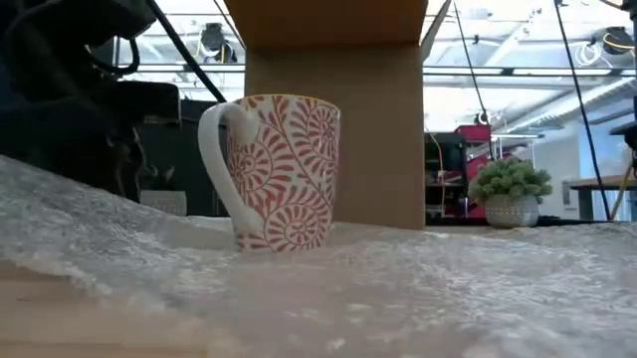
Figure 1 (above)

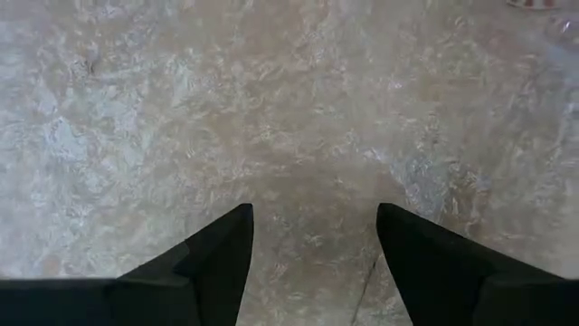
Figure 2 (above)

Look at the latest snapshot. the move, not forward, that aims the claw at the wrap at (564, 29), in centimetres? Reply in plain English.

Shift 10.3 centimeters to the right and 6.8 centimeters up.

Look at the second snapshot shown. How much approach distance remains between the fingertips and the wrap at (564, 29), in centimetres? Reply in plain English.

The wrap at (564, 29) is 3.7 centimeters ahead.

